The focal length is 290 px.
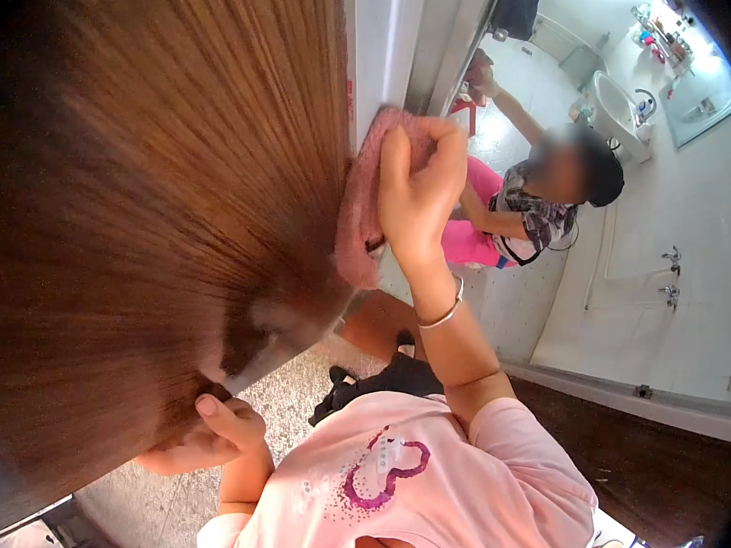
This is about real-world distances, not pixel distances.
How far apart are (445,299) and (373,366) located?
1.259 metres

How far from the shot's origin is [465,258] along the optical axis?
1.323m

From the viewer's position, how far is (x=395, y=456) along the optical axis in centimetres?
23.2

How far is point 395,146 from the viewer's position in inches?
7.73

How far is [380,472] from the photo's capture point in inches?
8.69

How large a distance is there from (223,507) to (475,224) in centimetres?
123.9

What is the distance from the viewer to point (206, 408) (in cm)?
15.7

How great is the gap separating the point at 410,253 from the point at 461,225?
3.450 feet

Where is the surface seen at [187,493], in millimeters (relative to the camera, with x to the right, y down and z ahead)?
(-1198, 1486, 1253)

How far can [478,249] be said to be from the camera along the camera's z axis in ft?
4.084

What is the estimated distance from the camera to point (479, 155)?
1.637 metres

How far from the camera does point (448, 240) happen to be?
1277 mm

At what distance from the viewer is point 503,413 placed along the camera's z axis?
0.237m

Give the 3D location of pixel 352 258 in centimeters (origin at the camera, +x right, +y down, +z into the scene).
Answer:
(-1.3, -1.5, 29.0)

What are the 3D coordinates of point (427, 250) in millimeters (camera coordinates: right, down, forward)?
(52, -20, 240)
